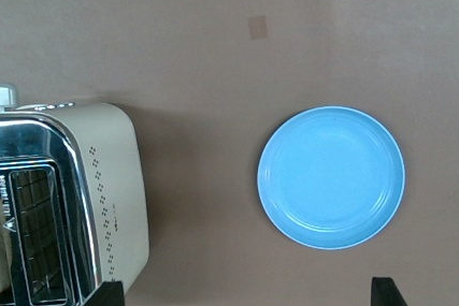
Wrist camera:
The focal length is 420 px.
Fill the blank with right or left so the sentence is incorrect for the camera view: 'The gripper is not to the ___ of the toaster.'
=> Right.
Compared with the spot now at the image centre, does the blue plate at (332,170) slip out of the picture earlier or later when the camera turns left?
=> Earlier.
